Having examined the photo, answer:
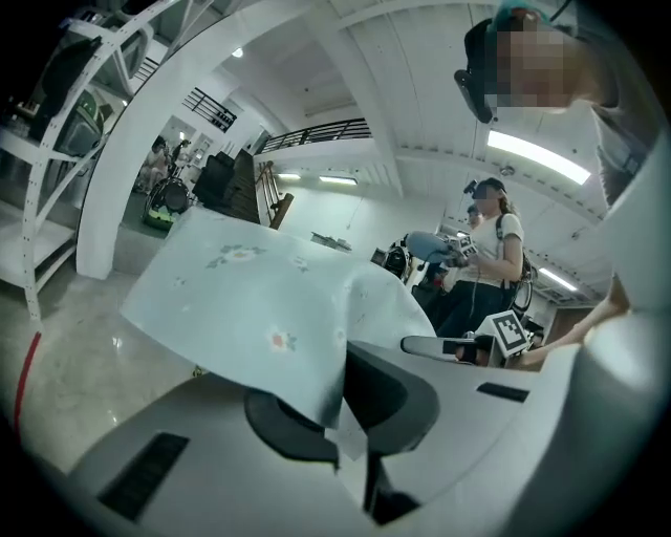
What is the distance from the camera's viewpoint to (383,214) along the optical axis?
3.496m

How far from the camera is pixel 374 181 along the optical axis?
3677mm

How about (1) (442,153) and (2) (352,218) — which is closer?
(1) (442,153)

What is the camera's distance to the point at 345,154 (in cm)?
289.3

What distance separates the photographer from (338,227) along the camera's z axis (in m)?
4.015

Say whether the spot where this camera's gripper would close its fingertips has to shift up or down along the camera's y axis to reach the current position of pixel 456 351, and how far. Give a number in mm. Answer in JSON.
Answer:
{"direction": "down", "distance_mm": 62}

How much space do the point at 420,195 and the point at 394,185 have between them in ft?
2.181

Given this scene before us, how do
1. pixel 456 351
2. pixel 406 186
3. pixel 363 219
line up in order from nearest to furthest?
pixel 456 351, pixel 406 186, pixel 363 219

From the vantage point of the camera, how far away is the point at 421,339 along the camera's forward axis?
0.187 meters

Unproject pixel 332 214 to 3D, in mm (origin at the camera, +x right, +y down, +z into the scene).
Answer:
(-29, -1382, 4187)

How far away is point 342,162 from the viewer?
10.717 feet

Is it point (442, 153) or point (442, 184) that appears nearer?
point (442, 153)

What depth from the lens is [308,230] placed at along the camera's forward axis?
4474 mm

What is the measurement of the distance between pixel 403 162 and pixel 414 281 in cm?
236.9

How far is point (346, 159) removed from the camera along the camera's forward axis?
10.149 ft

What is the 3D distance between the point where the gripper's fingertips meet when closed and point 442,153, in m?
2.975

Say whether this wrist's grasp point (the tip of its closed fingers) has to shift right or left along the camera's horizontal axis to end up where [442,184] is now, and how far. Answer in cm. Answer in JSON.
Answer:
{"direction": "right", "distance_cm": 209.0}

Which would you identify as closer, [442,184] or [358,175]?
[442,184]

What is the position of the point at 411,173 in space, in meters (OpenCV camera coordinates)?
(1.541, -1.826, 2.712)

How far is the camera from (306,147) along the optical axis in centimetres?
355.5

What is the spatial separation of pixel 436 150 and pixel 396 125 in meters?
0.726

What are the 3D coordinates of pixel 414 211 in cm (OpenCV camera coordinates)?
(176.9, -118.5, 316.1)

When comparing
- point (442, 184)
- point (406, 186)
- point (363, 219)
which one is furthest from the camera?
point (363, 219)

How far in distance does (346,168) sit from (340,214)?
46.43 inches

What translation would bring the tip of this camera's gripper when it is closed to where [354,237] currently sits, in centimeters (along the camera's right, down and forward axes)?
(49.0, -71.5, 360.5)

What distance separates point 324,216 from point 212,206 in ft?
9.496

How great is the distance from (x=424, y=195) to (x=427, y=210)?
391 mm
